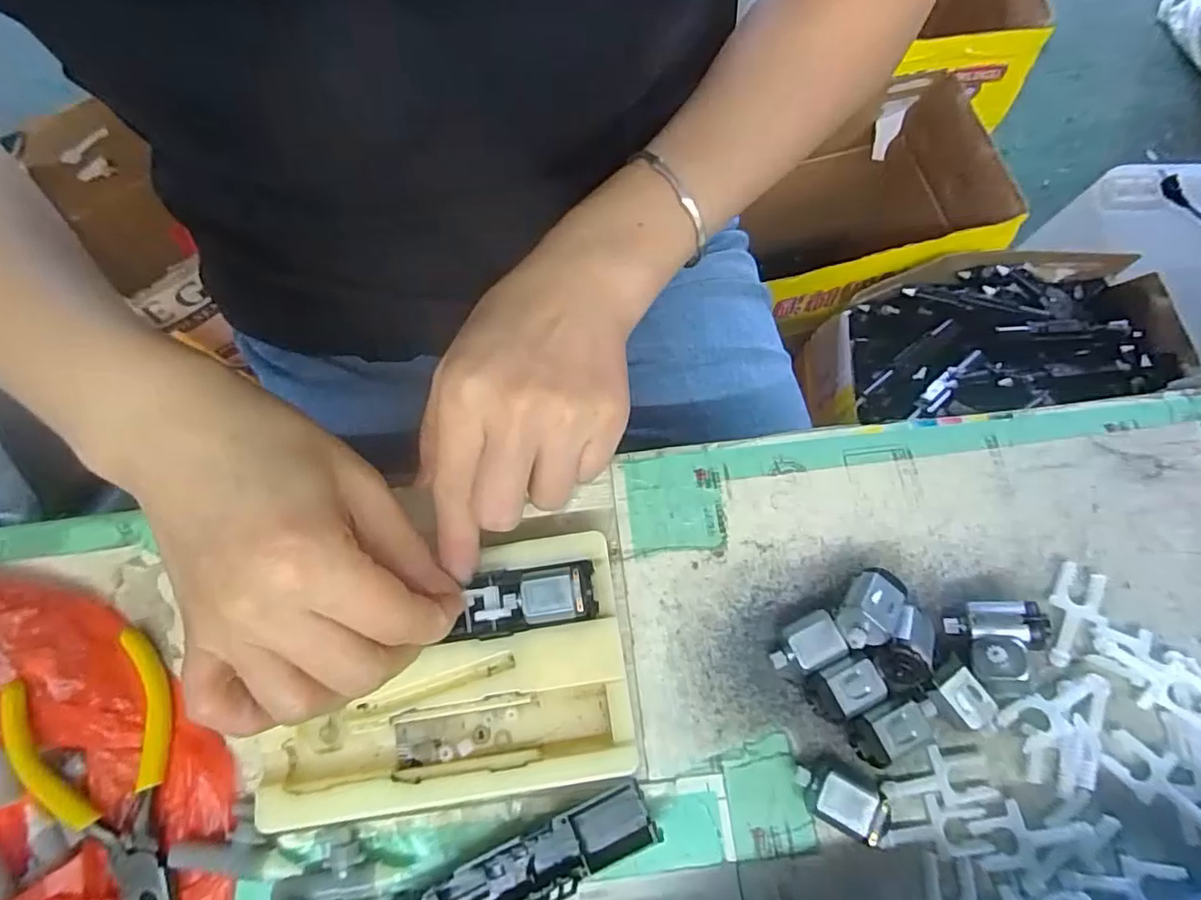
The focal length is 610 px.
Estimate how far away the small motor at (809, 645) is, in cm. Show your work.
Endpoints: (772, 664), (838, 628)
Actual size ≈ 3.0 cm
Size in the image = √((838 − 772)² + (664 − 628)²) = 75 px
Depth = focal length × actual size ÷ size in the image = 610 × 3.0 ÷ 75 = 24.4 cm
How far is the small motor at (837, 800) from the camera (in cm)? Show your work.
Endpoints: (796, 768), (889, 824)
Actual size ≈ 4.0 cm
Size in the image = √((889 − 796)² + (824 − 768)²) = 109 px
Depth = focal length × actual size ÷ size in the image = 610 × 4.0 ÷ 109 = 22.4 cm
